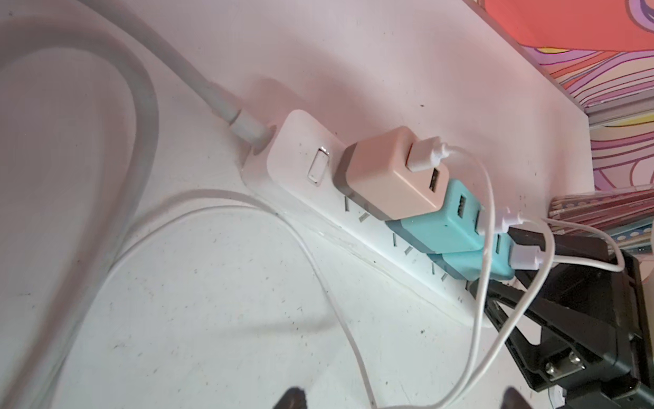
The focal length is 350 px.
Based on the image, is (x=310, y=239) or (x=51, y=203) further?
(x=310, y=239)

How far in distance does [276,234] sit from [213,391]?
2.82 inches

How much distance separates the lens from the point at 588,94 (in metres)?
0.576

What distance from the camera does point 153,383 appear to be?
0.519ft

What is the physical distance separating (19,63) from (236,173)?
8.0 centimetres

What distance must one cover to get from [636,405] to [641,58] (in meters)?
0.534

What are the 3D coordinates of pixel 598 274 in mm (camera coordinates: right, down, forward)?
(186, 45, 210)

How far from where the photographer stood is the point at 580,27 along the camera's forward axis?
41.5cm

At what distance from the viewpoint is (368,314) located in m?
0.224

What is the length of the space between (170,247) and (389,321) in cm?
13.9

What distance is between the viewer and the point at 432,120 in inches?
11.34

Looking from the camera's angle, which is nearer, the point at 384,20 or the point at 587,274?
the point at 587,274

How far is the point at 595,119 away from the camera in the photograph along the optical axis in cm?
62.0

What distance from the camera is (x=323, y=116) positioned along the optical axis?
8.71 inches

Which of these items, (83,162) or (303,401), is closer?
(303,401)

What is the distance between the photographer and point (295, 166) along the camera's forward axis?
0.573ft

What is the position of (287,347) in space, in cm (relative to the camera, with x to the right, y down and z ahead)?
(-1.8, 6.9, 19.0)

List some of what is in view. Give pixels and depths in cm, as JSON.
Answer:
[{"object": "power strip", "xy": [295, 147], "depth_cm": 17.6}]
